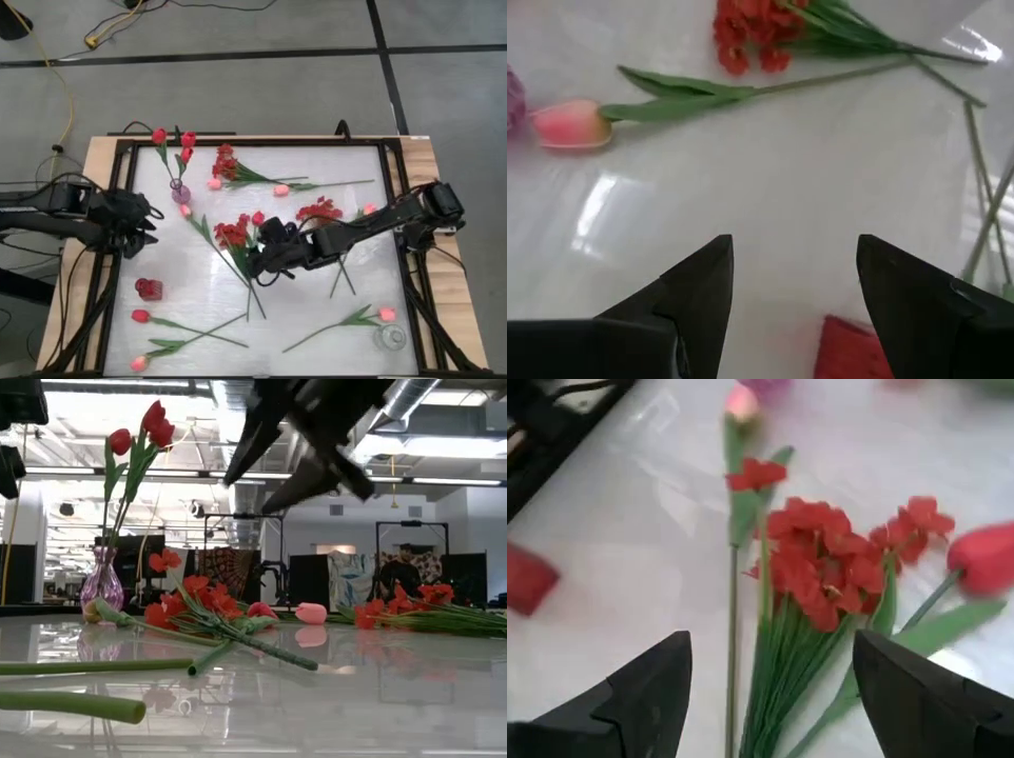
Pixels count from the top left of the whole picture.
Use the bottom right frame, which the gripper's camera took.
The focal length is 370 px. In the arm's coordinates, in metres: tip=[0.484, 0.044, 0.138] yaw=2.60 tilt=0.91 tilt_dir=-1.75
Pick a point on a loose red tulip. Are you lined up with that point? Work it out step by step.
Loose red tulip: pixel (994, 558)
Going straight down, the gripper lands at: (852, 710)
Offset right in the image ≈ 0.089 m
Offset up in the image ≈ 0.072 m
Image right, in the arm's axes = (cos(yaw), sin(yaw)) = (cos(2.60), sin(2.60)) = (-0.857, 0.516)
Image up, in the arm's axes = (-sin(yaw), cos(yaw)) = (-0.516, -0.857)
Move = offset right × image right + offset up × image up = 0.089 × (-0.857, 0.516) + 0.072 × (-0.516, -0.857) = (-0.113, -0.016) m
Target = tip + move = (0.484, 0.044) + (-0.113, -0.016) = (0.371, 0.028) m
Distance to move = √((-0.113)² + (-0.016)²) = 0.114 m
Lined up (within 0.02 m)? 0.114 ≥ 0.02, so no
